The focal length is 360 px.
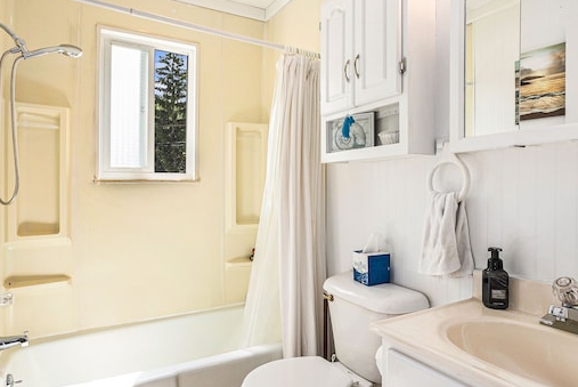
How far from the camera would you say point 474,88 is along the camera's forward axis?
119 cm

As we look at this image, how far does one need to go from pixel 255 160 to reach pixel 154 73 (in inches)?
37.0

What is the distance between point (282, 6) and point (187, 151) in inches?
48.7

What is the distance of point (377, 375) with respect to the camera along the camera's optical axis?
1500 mm

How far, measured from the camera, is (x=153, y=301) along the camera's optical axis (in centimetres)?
244

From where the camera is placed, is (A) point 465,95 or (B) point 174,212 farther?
(B) point 174,212

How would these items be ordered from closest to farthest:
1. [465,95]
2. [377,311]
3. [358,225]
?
1. [465,95]
2. [377,311]
3. [358,225]

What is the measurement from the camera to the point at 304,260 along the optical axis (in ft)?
6.41

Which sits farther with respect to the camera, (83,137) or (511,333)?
(83,137)

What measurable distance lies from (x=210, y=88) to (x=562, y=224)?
2247 mm

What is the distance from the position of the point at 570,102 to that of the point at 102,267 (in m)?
2.45

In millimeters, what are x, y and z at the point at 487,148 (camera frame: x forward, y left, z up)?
(1145, -625, 140)

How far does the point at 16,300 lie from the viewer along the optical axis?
2054 mm

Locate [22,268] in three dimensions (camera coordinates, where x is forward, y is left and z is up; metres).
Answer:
(2.08, 1.55, -0.44)

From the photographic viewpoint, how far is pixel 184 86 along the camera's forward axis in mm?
2613

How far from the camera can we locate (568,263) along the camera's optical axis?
1095 mm

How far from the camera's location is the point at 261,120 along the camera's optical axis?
9.28 feet

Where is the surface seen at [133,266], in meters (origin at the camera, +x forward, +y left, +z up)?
(2.39, 1.03, -0.49)

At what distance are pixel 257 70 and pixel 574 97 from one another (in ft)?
7.30

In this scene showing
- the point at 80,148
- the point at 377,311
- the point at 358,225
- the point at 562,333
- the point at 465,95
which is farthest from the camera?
the point at 80,148

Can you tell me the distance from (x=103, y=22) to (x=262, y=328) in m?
2.13

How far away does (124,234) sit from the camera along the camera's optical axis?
236cm

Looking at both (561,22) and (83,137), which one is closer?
(561,22)
